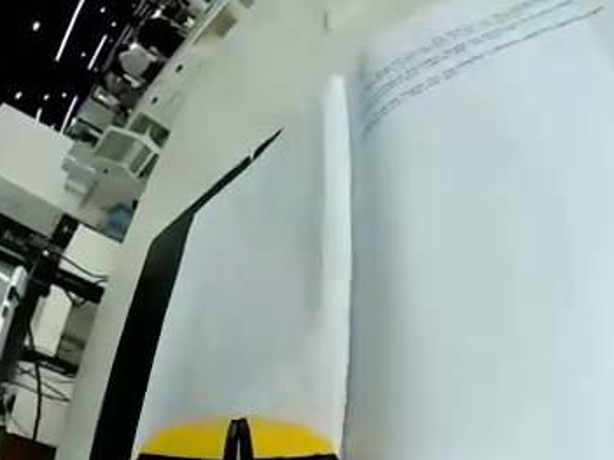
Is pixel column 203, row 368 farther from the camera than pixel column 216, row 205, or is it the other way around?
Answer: pixel column 216, row 205
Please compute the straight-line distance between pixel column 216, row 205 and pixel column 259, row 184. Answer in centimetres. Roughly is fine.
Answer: 7
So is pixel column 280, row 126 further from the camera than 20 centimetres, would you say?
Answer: Yep.
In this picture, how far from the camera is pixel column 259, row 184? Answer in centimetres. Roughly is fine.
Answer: 24
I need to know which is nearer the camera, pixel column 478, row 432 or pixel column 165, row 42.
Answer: pixel column 478, row 432
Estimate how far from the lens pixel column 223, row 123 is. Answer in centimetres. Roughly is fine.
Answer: 41
